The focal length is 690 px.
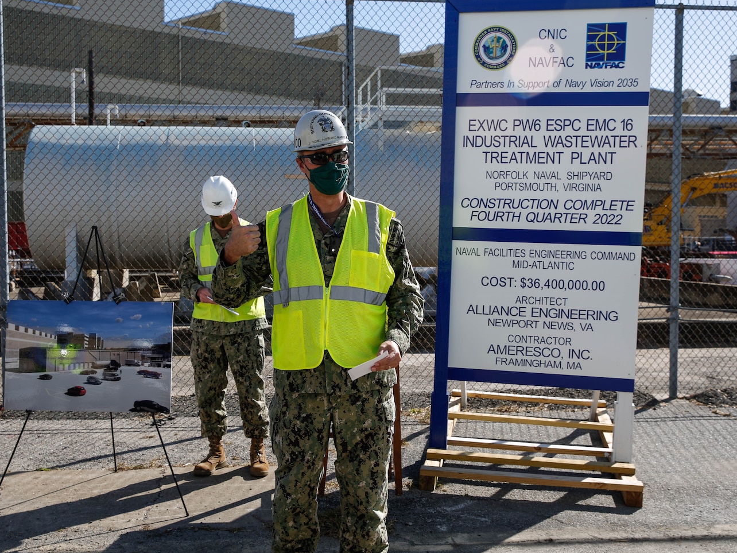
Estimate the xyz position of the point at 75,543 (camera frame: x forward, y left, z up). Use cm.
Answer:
(358, 156, -142)

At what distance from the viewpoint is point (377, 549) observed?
2.84 m

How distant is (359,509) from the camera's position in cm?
285

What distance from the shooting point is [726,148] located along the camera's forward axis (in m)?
25.0

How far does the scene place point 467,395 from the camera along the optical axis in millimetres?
6294

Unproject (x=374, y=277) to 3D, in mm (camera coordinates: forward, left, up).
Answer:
(2965, -24, -5)

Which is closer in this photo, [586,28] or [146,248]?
[586,28]

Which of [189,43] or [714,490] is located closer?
[714,490]

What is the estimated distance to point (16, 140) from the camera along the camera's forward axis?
21.6m

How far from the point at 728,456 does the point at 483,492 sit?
6.40 feet

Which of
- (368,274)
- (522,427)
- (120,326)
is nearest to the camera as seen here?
(368,274)

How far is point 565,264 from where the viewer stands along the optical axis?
4.47m

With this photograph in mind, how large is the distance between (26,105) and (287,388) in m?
17.1

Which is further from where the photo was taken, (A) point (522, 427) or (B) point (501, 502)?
(A) point (522, 427)

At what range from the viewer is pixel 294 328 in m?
2.96

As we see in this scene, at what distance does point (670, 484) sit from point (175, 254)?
27.5 feet

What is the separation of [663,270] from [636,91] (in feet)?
55.0

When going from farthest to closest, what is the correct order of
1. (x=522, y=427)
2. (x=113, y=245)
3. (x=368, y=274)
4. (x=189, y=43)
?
(x=189, y=43)
(x=113, y=245)
(x=522, y=427)
(x=368, y=274)

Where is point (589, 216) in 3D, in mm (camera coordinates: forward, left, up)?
(4426, -1390, 375)

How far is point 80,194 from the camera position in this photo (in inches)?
416

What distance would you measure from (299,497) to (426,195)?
324 inches

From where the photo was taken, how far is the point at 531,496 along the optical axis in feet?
14.5

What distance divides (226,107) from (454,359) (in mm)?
12260
